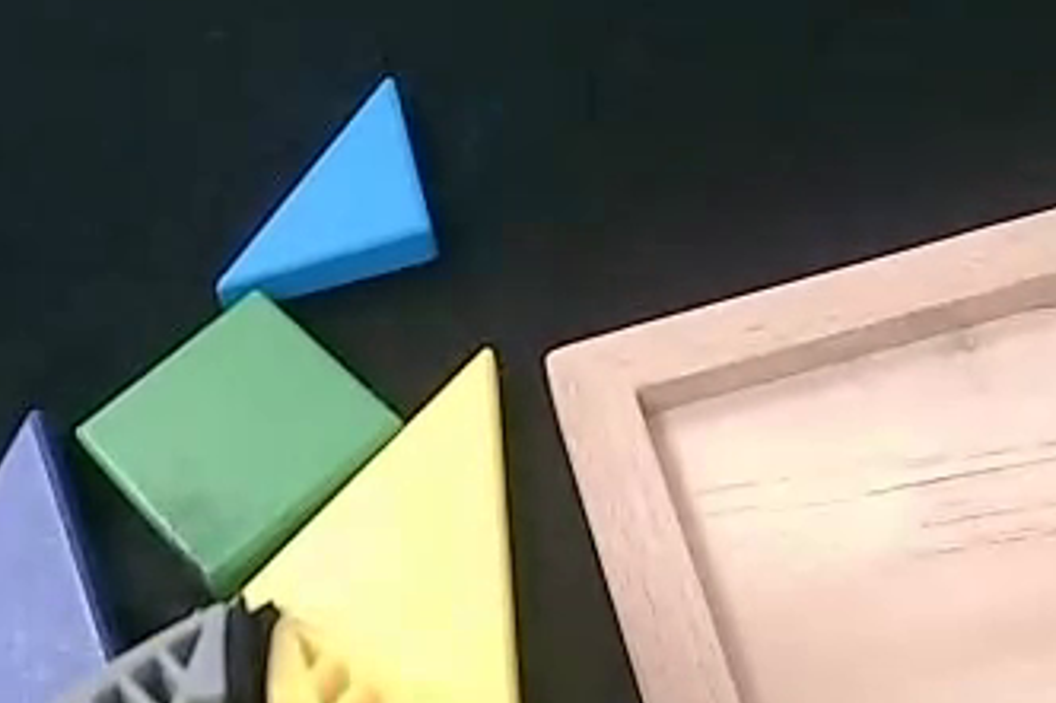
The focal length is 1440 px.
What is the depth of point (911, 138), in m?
0.210
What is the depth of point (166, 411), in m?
0.205
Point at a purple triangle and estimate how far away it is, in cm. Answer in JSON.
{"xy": [7, 602], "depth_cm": 19.7}
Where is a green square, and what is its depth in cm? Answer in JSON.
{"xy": [240, 440], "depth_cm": 20.0}
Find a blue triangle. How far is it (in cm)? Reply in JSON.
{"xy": [341, 211], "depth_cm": 22.0}
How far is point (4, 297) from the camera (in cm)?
23.5
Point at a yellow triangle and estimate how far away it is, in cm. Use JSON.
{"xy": [415, 558], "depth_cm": 18.7}
